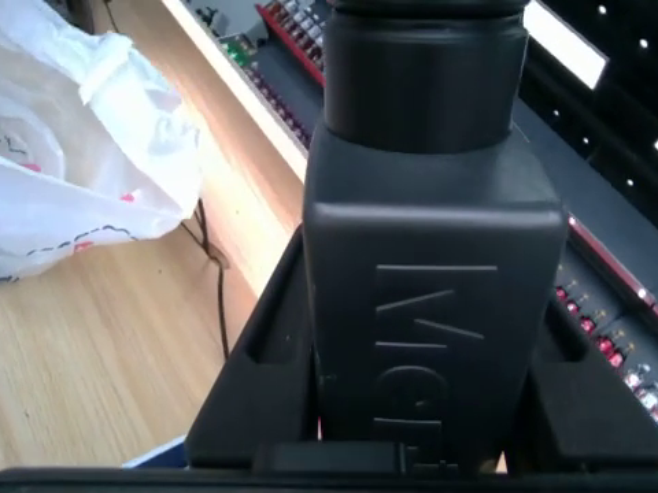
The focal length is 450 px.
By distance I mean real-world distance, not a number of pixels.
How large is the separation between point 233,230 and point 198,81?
0.765 feet

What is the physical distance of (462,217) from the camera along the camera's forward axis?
57 mm

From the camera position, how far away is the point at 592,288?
1730 mm

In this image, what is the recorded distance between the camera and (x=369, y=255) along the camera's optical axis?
60 mm

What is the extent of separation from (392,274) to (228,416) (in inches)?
1.34

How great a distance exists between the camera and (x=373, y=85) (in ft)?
0.208

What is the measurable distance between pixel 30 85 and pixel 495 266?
0.418 meters

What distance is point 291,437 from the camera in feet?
0.219

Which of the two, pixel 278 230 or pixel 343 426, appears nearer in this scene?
pixel 343 426

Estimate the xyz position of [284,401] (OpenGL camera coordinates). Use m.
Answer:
(-0.007, -0.025, -0.072)

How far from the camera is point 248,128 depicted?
1.989 feet

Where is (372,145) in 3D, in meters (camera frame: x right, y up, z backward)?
(0.007, 0.015, -0.068)

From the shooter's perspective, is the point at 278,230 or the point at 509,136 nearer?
the point at 509,136

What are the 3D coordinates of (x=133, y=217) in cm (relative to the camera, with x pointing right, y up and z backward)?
(-13.2, 2.0, -31.7)

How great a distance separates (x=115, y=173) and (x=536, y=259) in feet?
1.130

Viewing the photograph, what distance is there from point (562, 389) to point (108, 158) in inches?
14.02

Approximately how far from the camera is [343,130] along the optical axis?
70mm

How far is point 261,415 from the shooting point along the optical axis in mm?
70

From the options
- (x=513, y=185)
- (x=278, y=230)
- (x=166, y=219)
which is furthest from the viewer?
(x=278, y=230)

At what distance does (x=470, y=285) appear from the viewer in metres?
0.061

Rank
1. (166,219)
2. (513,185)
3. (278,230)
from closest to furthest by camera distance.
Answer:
(513,185) → (166,219) → (278,230)

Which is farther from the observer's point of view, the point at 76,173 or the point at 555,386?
the point at 76,173

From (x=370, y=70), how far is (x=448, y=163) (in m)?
0.017
